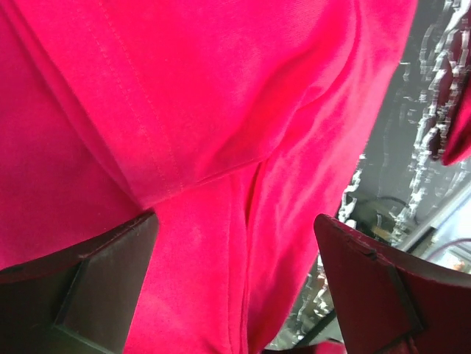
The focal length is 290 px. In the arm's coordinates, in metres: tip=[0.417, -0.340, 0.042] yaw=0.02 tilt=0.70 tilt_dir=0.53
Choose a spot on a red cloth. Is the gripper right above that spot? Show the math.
Red cloth: at (223, 116)
Where the gripper would land: (217, 203)
Error right in the image ~ 0.002 m
Error up in the image ~ 0.051 m
Image right, in the arm's axes = (cos(yaw), sin(yaw)) = (cos(0.02), sin(0.02)) = (1.000, 0.020)
Image up, in the arm's axes = (-sin(yaw), cos(yaw)) = (-0.020, 1.000)
Move = error right * image right + error up * image up = 0.002 * (1.000, 0.020) + 0.051 * (-0.020, 1.000) = (0.001, 0.051) m
Goal = tip + move = (0.417, -0.340) + (0.001, 0.051) = (0.418, -0.289) m
Length of the move = sqrt(0.001**2 + 0.051**2) = 0.051 m
Lined up (within 0.02 m)? 0.051 >= 0.02, so no
